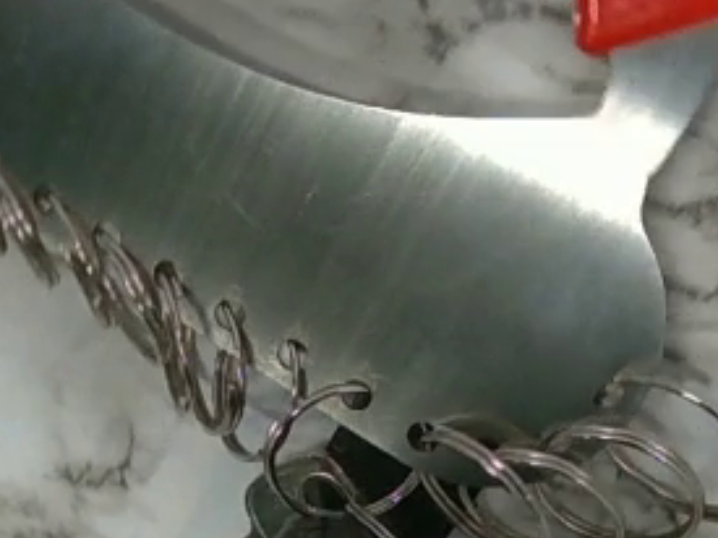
<question>What's the depth of the spot at <617, 71> in this frame? Report lengths in m.</question>
<answer>0.124</answer>
<question>Where along the depth axis is the spot at <207, 319>, counting from the camera? Report lengths in m.</question>
<answer>0.144</answer>
<question>From where this photo was taken, how far away is the spot at <356, 100>? Report lengths in m.</question>
<answer>0.136</answer>
<question>How far away does the spot at <238, 137> sit from the point where this was shot? Report lengths in m.</question>
<answer>0.139</answer>
